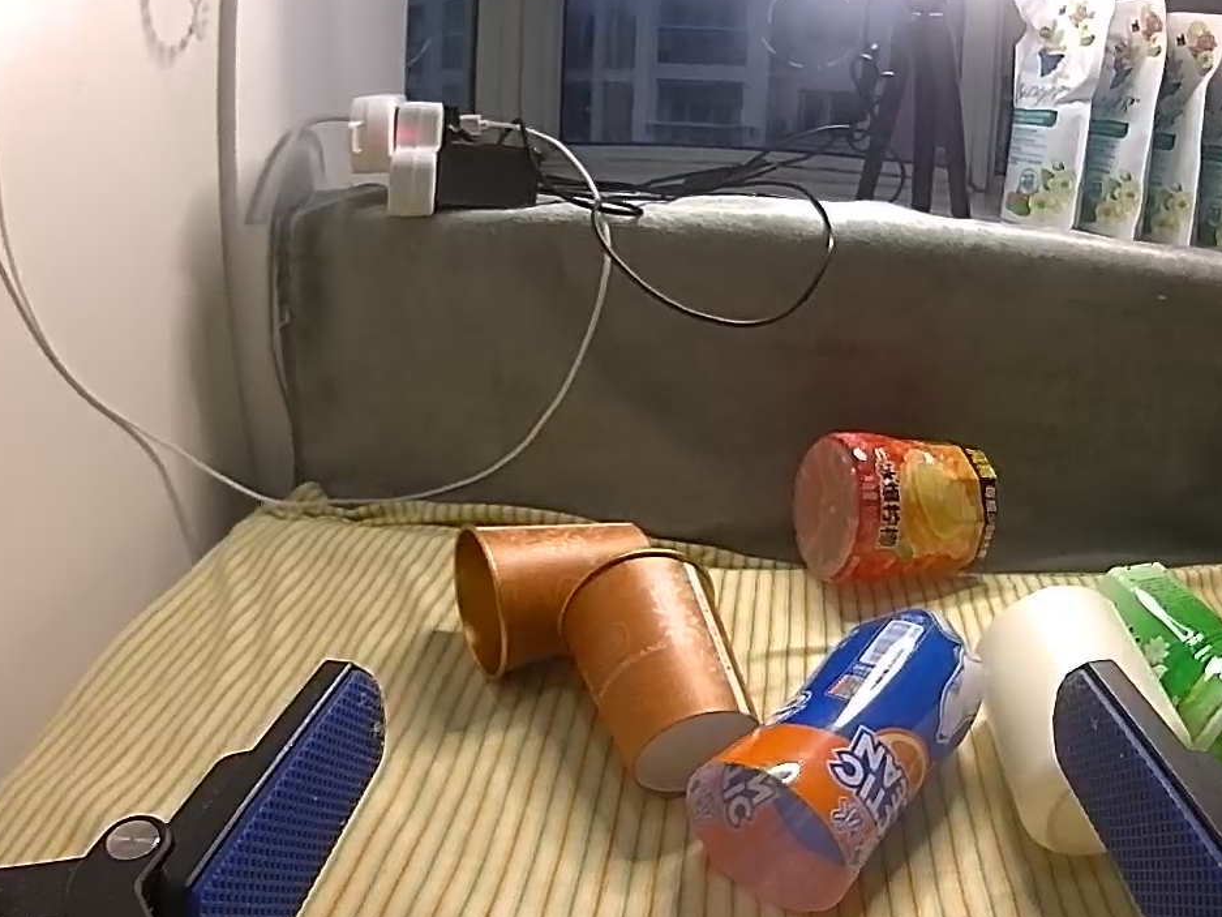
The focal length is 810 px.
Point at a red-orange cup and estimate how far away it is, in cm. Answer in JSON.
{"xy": [894, 508], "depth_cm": 40.7}
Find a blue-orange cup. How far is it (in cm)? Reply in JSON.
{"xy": [839, 761], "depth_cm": 23.6}
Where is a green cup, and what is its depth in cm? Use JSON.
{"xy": [1201, 661], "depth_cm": 28.4}
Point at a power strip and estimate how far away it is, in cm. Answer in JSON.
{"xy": [420, 153], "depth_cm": 45.0}
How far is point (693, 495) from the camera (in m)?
0.496
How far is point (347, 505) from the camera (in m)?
0.503
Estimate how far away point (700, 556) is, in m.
0.481
